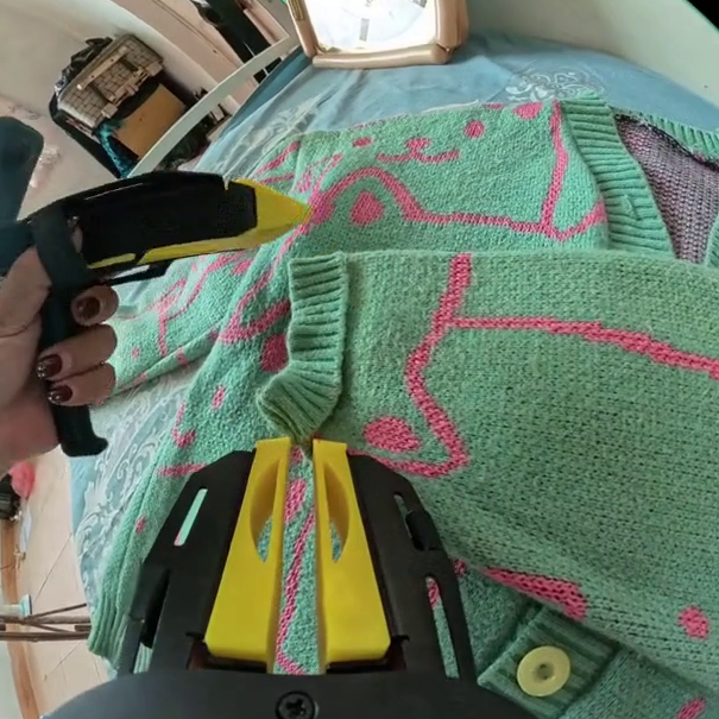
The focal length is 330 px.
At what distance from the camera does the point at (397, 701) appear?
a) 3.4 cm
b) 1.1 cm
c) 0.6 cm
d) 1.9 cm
a
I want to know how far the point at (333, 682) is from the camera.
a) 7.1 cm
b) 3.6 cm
b
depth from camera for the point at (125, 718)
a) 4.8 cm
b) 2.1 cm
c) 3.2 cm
b
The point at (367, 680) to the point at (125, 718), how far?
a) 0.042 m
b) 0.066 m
a
